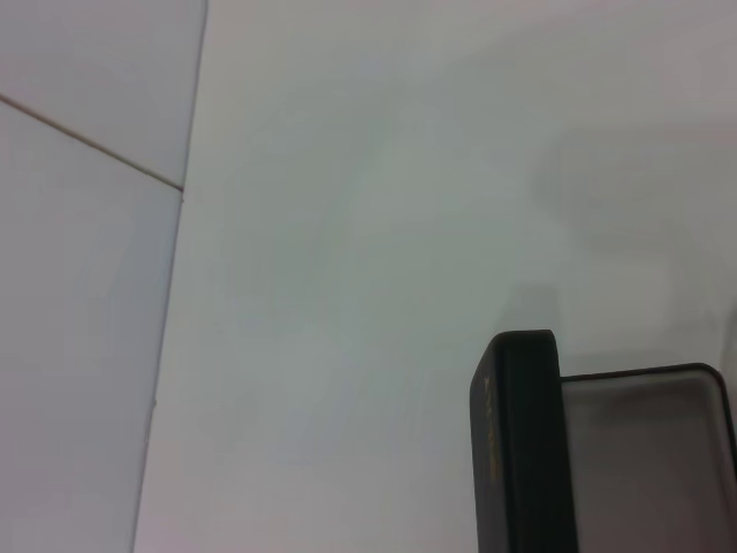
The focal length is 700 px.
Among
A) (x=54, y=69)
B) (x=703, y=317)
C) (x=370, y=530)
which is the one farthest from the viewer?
(x=54, y=69)

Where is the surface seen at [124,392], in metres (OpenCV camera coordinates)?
(-0.129, 0.062, 0.386)

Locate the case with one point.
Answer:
(599,462)

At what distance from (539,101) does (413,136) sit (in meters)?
0.068

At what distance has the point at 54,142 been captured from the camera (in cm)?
37.7

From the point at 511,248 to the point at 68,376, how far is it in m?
0.231

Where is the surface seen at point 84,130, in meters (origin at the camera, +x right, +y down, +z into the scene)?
(-0.154, -0.083, 0.394)

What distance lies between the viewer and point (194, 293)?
16.76 inches

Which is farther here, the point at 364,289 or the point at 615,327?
the point at 364,289

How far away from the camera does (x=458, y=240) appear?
12.68 inches

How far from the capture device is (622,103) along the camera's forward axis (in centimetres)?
29.4

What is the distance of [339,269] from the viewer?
1.190ft

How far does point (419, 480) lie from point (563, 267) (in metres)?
0.106

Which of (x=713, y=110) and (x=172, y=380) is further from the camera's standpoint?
(x=172, y=380)

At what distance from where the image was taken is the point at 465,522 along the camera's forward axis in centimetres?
27.5

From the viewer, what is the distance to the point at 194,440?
388 mm

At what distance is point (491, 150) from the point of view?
1.073ft

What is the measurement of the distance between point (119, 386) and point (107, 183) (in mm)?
114
